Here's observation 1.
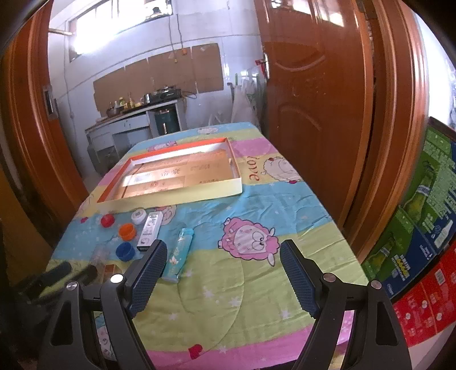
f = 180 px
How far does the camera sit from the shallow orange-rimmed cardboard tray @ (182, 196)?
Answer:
30.1 cm
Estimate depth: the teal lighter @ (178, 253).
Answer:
21.4 cm
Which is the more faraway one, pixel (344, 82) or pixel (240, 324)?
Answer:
pixel (344, 82)
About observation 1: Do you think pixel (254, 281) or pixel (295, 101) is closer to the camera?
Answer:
pixel (254, 281)
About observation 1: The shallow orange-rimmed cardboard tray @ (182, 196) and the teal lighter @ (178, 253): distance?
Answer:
11.5 cm
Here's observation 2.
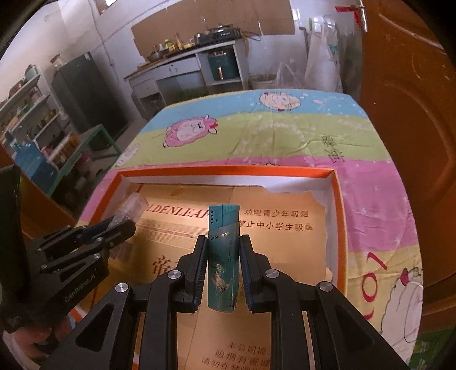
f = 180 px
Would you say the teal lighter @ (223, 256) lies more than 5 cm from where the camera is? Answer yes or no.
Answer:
yes
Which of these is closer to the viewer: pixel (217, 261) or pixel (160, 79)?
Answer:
pixel (217, 261)
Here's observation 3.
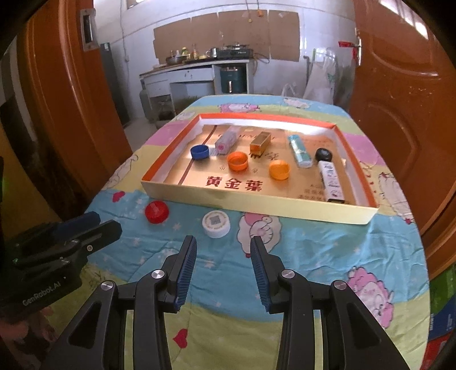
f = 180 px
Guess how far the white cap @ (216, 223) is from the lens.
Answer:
18.3 cm
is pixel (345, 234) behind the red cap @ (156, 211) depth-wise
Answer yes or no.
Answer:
no
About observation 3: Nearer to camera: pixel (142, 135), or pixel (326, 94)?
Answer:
pixel (326, 94)
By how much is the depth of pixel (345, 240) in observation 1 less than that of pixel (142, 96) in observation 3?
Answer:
166.0 cm
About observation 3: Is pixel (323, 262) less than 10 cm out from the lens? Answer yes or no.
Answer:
no
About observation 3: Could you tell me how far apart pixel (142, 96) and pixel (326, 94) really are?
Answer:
211.8 cm
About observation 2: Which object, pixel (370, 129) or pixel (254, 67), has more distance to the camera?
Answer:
pixel (254, 67)
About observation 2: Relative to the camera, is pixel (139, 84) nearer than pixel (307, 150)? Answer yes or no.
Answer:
no
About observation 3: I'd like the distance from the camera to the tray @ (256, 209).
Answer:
19.3 cm
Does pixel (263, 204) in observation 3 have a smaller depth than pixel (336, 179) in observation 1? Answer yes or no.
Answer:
yes
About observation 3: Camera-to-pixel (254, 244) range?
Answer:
10.6 cm
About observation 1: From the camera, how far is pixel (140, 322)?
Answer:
14.3 cm
